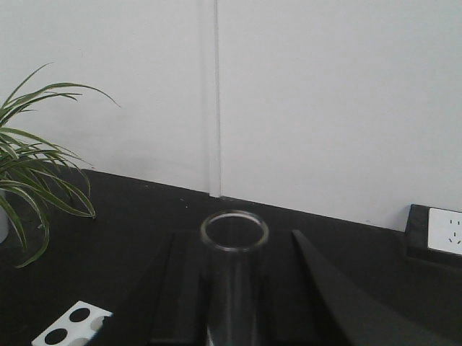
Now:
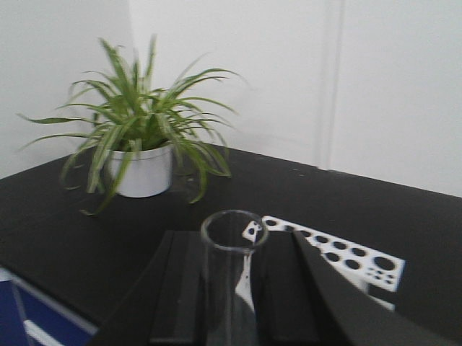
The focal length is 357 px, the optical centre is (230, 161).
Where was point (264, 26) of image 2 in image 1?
[126, 28]
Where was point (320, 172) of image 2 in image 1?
[211, 201]
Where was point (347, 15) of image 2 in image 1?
[215, 15]
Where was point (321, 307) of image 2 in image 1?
on the gripper
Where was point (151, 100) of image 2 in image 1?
out of view
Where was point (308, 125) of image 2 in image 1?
[191, 146]
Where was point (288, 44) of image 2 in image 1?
[155, 50]
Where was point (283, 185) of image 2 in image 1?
[158, 224]
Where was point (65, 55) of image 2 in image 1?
out of view
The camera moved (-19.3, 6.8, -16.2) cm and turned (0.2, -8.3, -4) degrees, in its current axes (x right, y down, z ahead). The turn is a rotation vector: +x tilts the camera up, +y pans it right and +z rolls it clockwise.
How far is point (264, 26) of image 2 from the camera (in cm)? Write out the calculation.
Match in image 1: (126, 28)
Lens distortion: small
Corrected for the turn = (126, 28) rotated by (-0.2, 8.3, 4) degrees = (189, 28)
Disparity in x = 189 - 264 = -75 px
Pixels from centre = 189 - 230 = -41 px
Depth = (focal length * move right - pixels from centre * move ahead) / disparity = (357 * (-19.3) - (-41) * (-16.2)) / (-75) = (-6890.1 - 664.2) / (-75) = -7554.3 / (-75) = 100.7 cm
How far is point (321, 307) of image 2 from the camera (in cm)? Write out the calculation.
Match in image 1: it moves with the camera, so can't triangulate
Depth ≈ 7.9 cm
